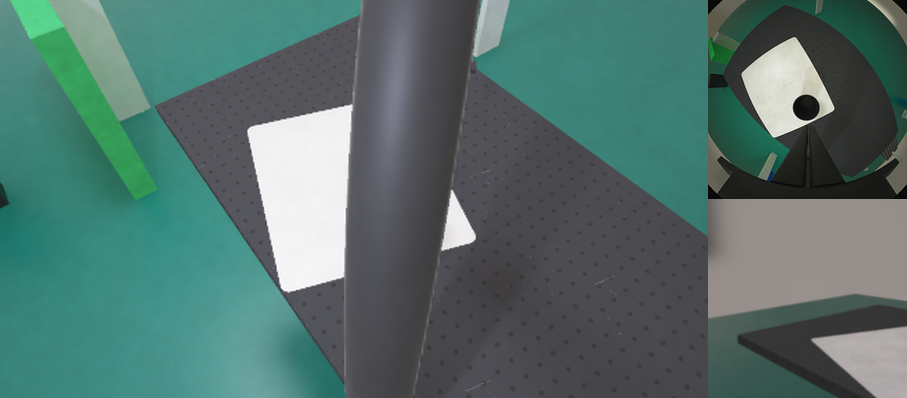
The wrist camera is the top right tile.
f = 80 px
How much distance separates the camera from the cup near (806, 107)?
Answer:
The depth is 34.4 cm.
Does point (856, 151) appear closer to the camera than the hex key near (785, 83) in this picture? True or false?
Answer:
false
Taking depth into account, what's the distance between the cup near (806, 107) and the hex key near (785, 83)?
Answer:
13.6 cm or so.
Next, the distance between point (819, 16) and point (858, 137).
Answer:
roughly 197.1 cm
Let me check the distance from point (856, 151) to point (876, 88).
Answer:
They're about 41.2 cm apart.
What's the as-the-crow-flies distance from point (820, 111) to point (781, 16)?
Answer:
Estimated: 58.2 cm.
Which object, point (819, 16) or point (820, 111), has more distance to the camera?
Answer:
Point (819, 16) is farther.
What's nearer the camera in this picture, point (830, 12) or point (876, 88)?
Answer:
Looks like point (876, 88).
